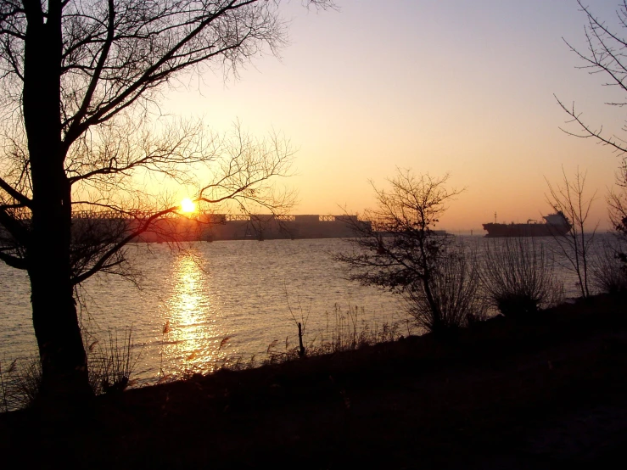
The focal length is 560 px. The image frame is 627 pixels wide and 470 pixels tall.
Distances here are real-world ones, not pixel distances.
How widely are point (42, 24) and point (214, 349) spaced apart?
629 inches

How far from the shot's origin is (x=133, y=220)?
9898 millimetres

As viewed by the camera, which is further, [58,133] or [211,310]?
[211,310]

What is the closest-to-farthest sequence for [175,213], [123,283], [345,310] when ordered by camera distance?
[175,213], [345,310], [123,283]

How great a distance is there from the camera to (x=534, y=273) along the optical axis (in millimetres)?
17297

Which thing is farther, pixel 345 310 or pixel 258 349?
pixel 345 310

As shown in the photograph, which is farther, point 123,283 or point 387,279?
point 123,283

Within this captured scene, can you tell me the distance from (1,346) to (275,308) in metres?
14.9

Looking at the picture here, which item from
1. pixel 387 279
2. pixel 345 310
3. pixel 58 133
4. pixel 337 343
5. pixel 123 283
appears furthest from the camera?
pixel 123 283

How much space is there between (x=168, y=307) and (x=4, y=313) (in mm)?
9230

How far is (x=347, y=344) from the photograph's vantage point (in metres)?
12.6

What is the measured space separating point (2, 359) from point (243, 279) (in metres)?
38.3

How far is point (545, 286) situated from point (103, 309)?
998 inches

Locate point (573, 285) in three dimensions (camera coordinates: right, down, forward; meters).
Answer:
(16.92, 3.29, 36.28)

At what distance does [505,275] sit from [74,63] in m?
13.7

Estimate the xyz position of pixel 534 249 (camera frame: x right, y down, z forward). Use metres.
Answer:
(7.07, 0.48, 17.84)

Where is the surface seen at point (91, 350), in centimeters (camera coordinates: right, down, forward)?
(-342, 178, 856)

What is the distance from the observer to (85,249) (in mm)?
9680

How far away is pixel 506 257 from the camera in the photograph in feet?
58.3

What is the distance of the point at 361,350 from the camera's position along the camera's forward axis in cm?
1075

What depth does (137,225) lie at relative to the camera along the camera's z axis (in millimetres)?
9969

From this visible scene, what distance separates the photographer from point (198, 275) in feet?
228

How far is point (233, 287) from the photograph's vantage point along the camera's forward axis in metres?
49.9
